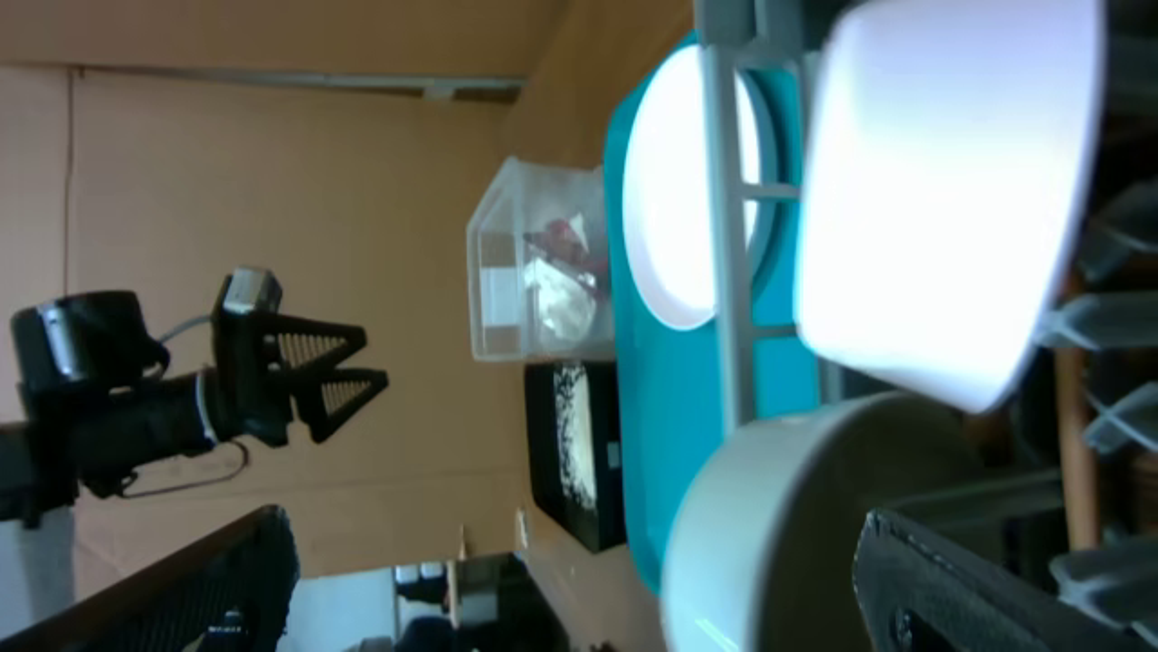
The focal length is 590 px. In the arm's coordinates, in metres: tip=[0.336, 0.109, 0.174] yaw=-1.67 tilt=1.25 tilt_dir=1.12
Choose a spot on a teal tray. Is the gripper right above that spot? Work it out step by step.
Teal tray: pixel (670, 359)
Spot straight below the gripper: (1143, 448)
Error right in the picture ≈ -0.318 m
Error up in the picture ≈ -0.026 m, ignoring height (the point only appears above the landing spot because of the viewpoint)
Picture right, in the arm's axes = (cos(yaw), sin(yaw)) = (cos(-1.67), sin(-1.67)) = (-0.099, -0.995)
Picture up, in the arm's axes = (-sin(yaw), cos(yaw)) = (0.995, -0.099)
Move = error right × picture right + error up × picture up = -0.318 × (-0.099, -0.995) + (-0.026) × (0.995, -0.099) = (0.006, 0.319) m
New position = tip + move = (0.336, 0.109) + (0.006, 0.319) = (0.342, 0.428) m
Length of the move = √(0.006² + 0.319²) = 0.319 m
Lined up (within 0.02 m)? 0.319 ≥ 0.02, so no
